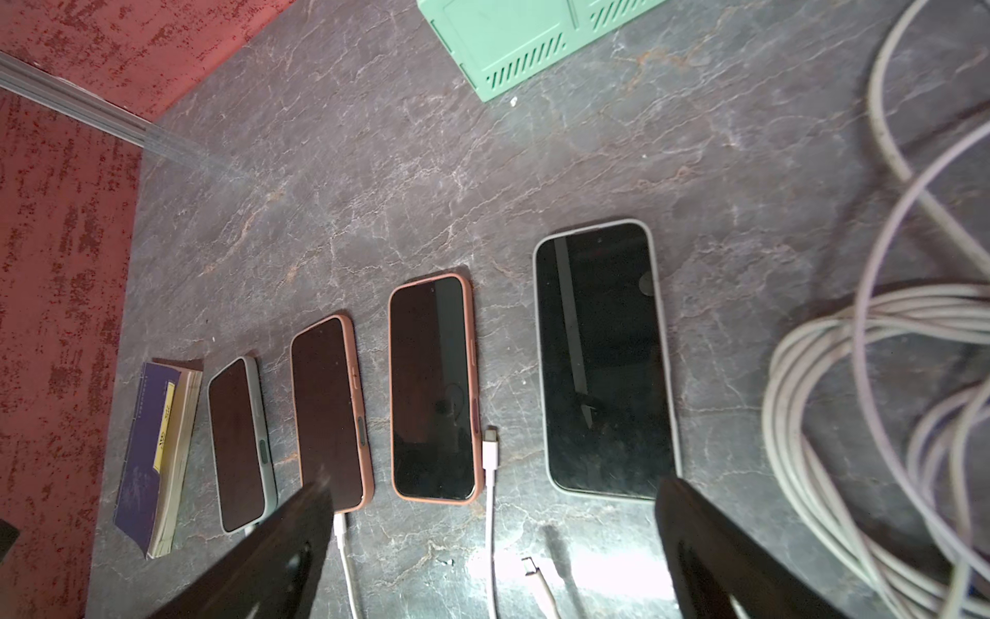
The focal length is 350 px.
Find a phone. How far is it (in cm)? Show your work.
Location: (610, 424)
Edge pixels: (540, 370), (668, 356)
Size in the image = √((668 - 540)² + (370 - 356)²) = 129 px
Actual size ≈ 7.4 cm
Depth = focal length × actual size / size in the image = 350 × 7.4 / 129 = 20.1 cm
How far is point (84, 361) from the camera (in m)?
0.541
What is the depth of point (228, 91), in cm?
49.8
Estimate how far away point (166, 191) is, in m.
0.539
